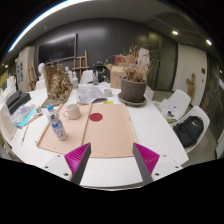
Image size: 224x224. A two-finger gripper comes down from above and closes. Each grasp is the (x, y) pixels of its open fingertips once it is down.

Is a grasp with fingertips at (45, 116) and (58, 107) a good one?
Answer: Yes

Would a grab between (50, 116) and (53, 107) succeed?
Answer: Yes

